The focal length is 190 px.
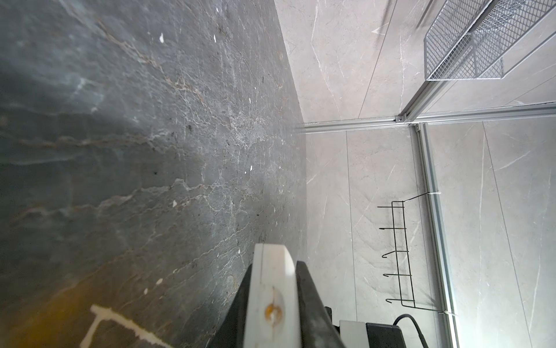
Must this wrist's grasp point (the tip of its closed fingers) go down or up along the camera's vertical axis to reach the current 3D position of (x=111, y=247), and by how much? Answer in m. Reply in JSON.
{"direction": "up", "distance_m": 0.022}

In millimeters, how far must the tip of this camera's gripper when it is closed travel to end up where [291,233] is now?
355

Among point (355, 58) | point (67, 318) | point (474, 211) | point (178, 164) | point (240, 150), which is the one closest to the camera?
point (67, 318)

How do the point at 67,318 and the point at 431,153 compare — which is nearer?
the point at 67,318

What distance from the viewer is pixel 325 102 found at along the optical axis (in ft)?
2.361

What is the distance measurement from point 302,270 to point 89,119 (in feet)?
0.328

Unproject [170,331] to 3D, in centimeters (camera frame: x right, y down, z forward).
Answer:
(-5.4, 7.9, 9.9)

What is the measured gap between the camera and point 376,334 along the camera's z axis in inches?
5.75

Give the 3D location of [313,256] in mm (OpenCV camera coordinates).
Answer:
(150, 354, 806)

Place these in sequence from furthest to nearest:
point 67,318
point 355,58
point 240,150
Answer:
point 355,58, point 240,150, point 67,318

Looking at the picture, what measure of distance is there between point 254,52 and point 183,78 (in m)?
0.148

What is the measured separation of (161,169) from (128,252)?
0.036 meters

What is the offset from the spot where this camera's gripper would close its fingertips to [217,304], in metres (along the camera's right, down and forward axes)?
(-0.043, 0.043, 0.046)

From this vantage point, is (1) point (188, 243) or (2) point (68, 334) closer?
(2) point (68, 334)

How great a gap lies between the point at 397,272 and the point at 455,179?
39.9 centimetres

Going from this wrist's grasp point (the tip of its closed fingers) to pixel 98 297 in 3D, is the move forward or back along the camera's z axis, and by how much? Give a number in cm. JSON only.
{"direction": "back", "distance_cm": 2.6}

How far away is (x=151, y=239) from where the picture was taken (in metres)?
0.090

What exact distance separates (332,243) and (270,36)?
0.734m

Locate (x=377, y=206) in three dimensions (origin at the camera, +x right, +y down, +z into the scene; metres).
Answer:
(0.406, 0.158, 0.787)

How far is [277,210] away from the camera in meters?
0.323

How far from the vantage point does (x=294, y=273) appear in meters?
0.074

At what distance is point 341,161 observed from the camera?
2.827 feet

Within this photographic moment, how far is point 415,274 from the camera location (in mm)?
707

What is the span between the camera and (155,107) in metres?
0.094

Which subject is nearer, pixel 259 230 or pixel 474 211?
pixel 259 230

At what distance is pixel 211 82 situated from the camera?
0.462ft

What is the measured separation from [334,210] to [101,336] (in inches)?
32.49
